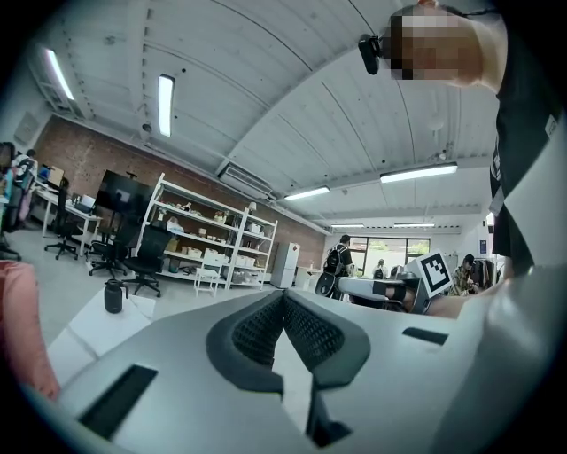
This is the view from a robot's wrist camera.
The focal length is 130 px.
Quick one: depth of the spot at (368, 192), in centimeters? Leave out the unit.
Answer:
315.0
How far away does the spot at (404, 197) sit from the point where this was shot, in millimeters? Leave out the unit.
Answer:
2817
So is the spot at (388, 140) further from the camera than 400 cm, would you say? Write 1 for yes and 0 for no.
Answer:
0
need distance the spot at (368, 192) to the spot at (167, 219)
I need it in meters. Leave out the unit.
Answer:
5.063
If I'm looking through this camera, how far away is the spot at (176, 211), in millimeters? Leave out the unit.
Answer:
2463
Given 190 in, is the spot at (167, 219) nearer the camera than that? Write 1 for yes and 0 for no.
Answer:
1
